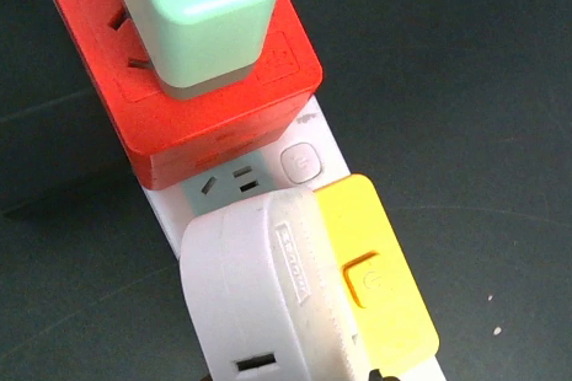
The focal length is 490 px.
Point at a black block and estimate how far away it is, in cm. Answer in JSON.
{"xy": [26, 155], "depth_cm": 18.3}
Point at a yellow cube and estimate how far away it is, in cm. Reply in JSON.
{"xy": [378, 291], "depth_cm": 13.4}
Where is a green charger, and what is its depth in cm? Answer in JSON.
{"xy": [194, 9], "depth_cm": 8.5}
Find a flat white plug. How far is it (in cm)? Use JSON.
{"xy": [272, 342], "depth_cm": 8.0}
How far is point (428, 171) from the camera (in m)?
0.244
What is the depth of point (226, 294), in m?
0.080
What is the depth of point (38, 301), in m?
0.196
